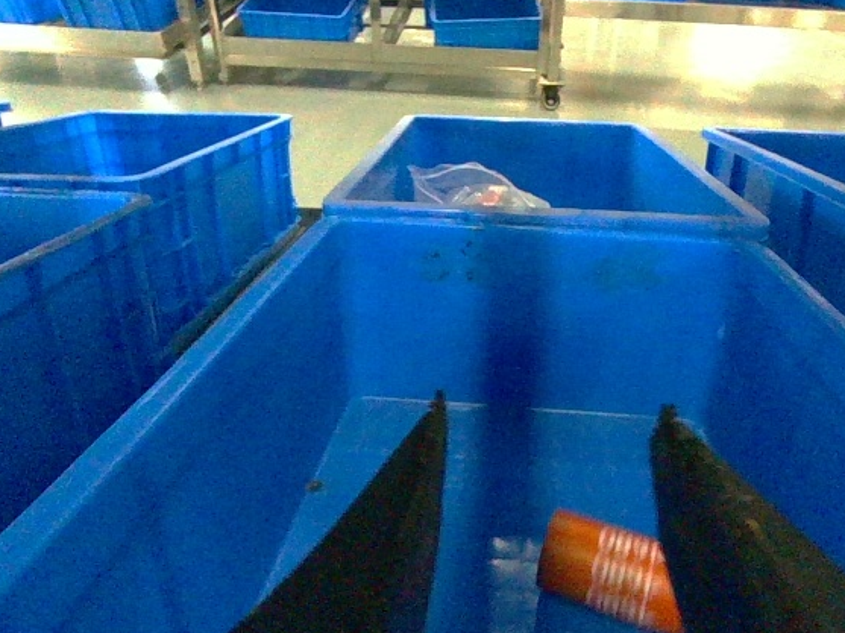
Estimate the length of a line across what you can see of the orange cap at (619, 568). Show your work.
True span ≈ 4.4 cm
Opposite edges: (604, 612), (633, 532)
Span in the image = sqrt((633 - 604)^2 + (612 - 532)^2) = 85 px
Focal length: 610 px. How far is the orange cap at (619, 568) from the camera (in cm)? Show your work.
Depth = focal length * true span / span in the image = 610 * 4.4 / 85 = 31.6 cm
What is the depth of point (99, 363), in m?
0.44
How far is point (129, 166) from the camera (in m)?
0.92
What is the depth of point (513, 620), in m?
0.33
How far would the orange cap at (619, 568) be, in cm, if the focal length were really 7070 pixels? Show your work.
Depth = focal length * true span / span in the image = 7070 * 4.4 / 85 = 366.0 cm
